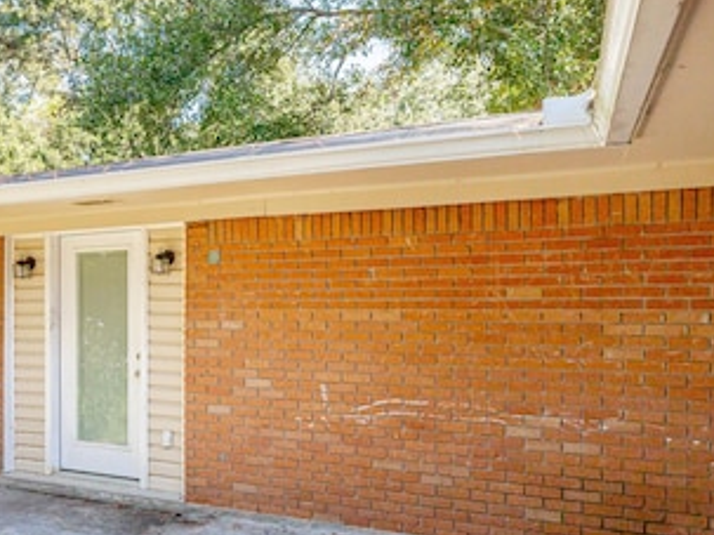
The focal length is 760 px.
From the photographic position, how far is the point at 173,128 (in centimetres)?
1328

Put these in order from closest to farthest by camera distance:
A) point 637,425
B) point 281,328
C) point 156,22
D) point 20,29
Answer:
point 637,425
point 281,328
point 156,22
point 20,29

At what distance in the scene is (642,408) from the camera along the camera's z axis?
177 inches

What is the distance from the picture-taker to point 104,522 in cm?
511

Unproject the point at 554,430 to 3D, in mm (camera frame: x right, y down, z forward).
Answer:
(1143, 968, 4637)

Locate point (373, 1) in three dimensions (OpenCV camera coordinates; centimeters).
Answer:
(19, -401, 1177)

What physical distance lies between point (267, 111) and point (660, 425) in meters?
9.31

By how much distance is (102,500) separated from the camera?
566cm

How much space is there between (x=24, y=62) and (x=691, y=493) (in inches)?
790

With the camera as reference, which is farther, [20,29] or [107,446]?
[20,29]

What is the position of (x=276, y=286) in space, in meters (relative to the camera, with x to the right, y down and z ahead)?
(-0.59, 0.14, 5.37)

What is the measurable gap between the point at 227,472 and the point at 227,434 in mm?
278

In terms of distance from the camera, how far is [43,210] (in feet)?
19.6

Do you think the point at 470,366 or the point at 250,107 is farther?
the point at 250,107

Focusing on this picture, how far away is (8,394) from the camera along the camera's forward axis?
246 inches

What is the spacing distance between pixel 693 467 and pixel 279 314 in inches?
105

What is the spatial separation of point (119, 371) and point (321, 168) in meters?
2.84

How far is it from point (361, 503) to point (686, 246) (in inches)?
98.8

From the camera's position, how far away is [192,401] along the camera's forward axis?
5582 millimetres

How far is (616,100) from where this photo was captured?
3.01 metres

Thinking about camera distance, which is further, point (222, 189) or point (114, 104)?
point (114, 104)

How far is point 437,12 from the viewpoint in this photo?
35.7 feet

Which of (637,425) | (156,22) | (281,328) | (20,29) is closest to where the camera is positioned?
(637,425)
